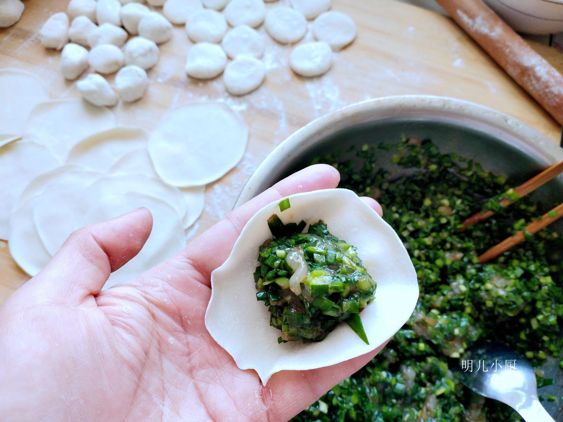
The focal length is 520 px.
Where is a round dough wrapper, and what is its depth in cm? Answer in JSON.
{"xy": [342, 339], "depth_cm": 21.5}
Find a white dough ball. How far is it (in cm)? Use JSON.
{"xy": [243, 42], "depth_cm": 33.0}
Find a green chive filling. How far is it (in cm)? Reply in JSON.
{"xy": [316, 285], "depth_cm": 20.0}
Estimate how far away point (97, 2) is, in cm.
34.1
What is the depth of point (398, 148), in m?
0.278
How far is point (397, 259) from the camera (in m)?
0.227
